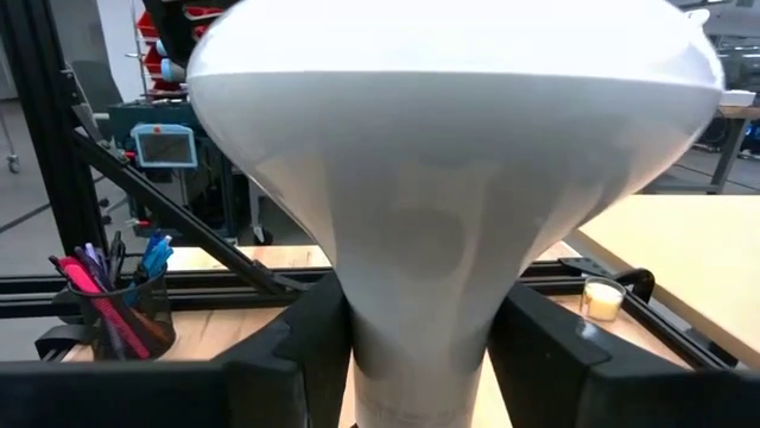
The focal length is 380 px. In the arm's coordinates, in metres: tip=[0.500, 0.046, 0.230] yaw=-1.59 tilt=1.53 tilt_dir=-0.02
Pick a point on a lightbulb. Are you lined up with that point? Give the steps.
Lightbulb: pixel (439, 143)
Spot straight below the gripper: below the picture
Error right in the picture ≈ -0.004 m
Error up in the picture ≈ -0.045 m (measured in the arm's xy plane; from this camera angle, the point appears above the landing spot)
Picture right, in the arm's axes = (cos(yaw), sin(yaw)) = (cos(-1.59), sin(-1.59)) = (-0.019, -1.000)
Picture up, in the arm's axes = (-sin(yaw), cos(yaw)) = (1.000, -0.019)
Move = error right × picture right + error up × picture up = -0.004 × (-0.019, -1.000) + (-0.045) × (1.000, -0.019) = (-0.045, 0.005) m
Goal = tip + move = (0.500, 0.046) + (-0.045, 0.005) = (0.455, 0.051) m
Length of the move = √((-0.045)² + 0.005²) = 0.045 m
Lined up (within 0.02 m)? 0.045 ≥ 0.02, so no
